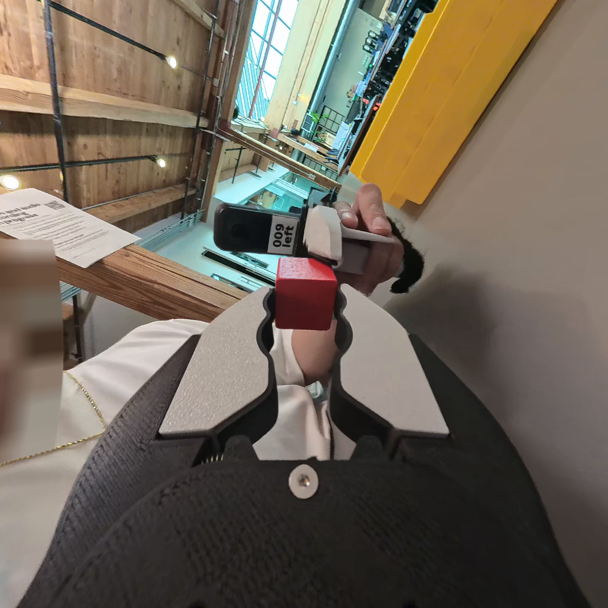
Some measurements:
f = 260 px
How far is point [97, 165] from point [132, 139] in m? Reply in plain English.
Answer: The vector from point [97, 165] to point [132, 139] has a length of 0.66 metres.
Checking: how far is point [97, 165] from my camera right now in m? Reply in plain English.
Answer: The camera depth at point [97, 165] is 3.13 metres.
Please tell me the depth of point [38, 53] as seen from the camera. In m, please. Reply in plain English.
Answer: Relative to the camera, point [38, 53] sits at a depth of 2.11 metres.
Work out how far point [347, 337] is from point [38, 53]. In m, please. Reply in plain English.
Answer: From point [347, 337] to point [38, 53] it is 3.65 metres.
